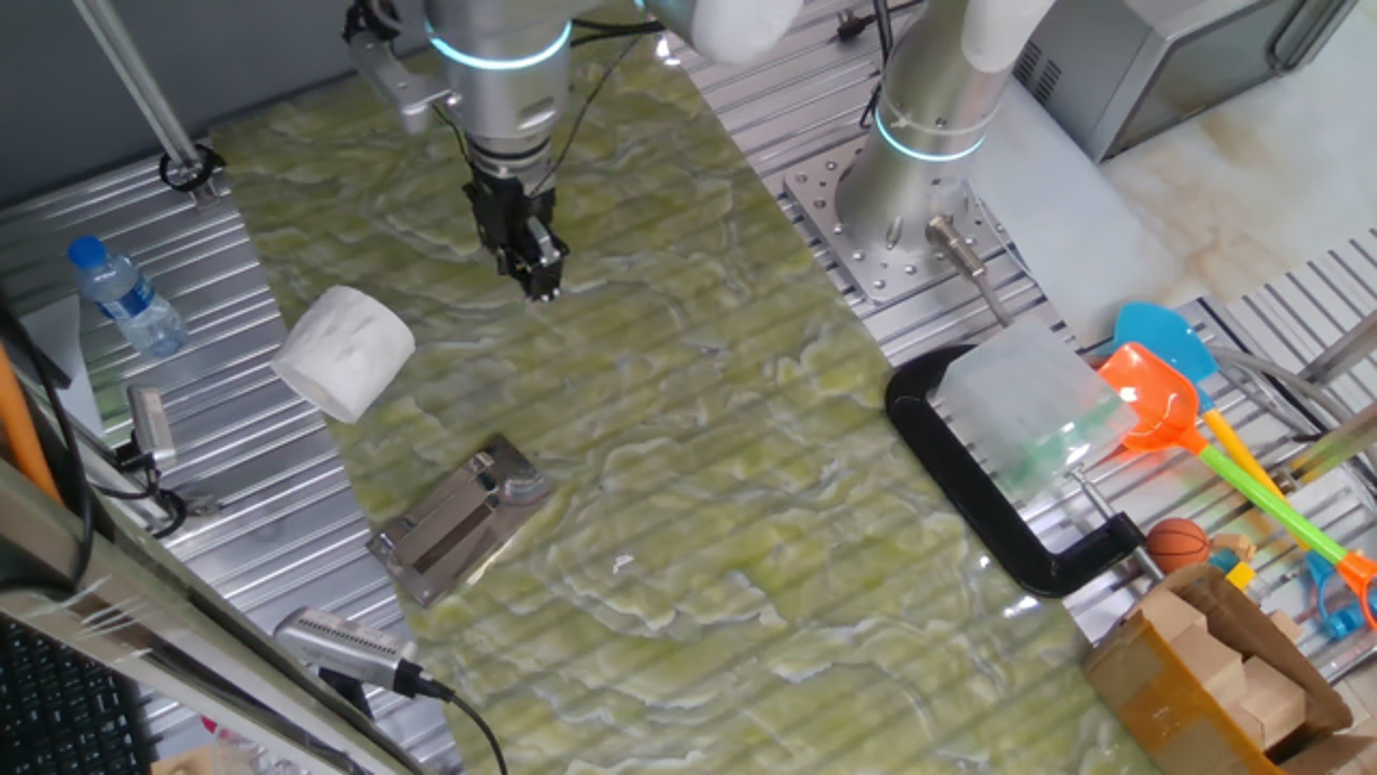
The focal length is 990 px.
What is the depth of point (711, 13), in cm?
62.7
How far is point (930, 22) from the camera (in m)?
0.955
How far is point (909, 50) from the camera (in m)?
1.000
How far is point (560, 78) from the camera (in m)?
0.726
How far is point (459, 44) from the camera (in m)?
0.666
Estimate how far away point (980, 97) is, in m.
1.004
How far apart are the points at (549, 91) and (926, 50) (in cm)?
43.7
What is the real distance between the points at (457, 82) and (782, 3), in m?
0.233
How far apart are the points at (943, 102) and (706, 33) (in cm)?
44.8
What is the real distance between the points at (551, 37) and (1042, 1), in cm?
49.0
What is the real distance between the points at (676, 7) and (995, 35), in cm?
40.7
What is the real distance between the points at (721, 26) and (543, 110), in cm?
16.4
